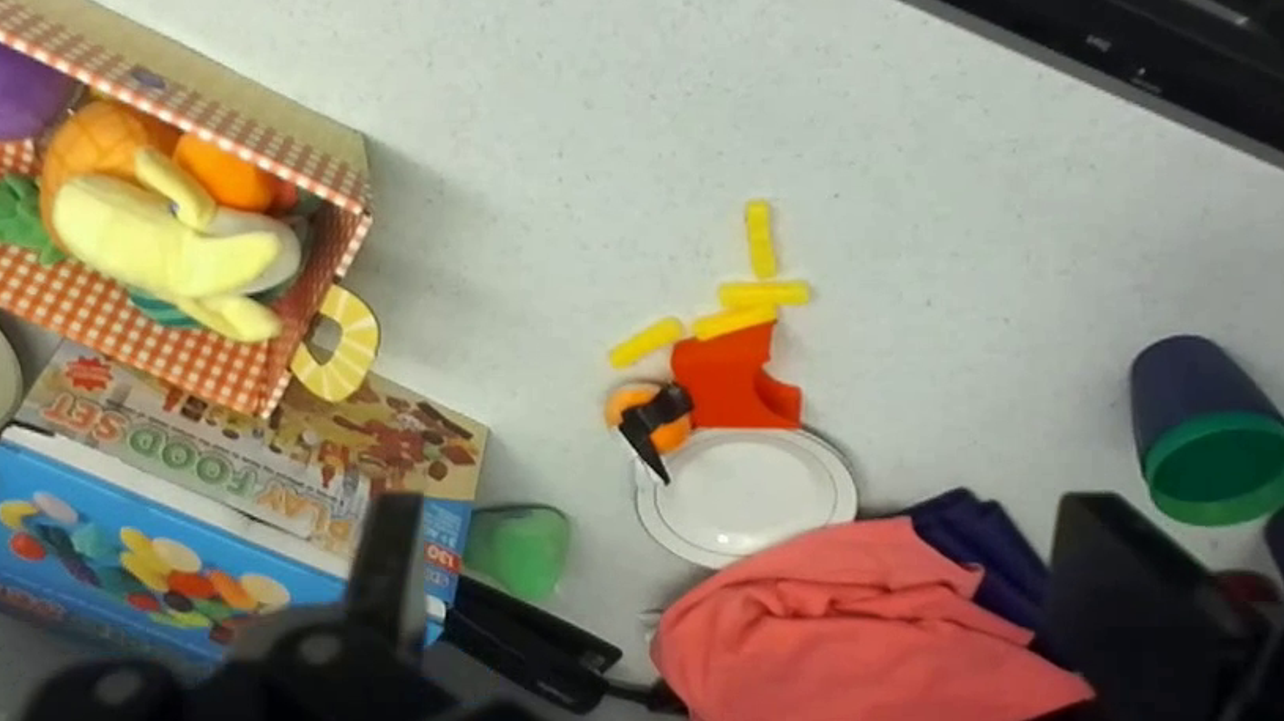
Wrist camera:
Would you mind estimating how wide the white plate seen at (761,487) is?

5.8 in.

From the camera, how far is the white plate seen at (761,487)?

31.9 in.

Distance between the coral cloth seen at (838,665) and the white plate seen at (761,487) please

6.6 in.

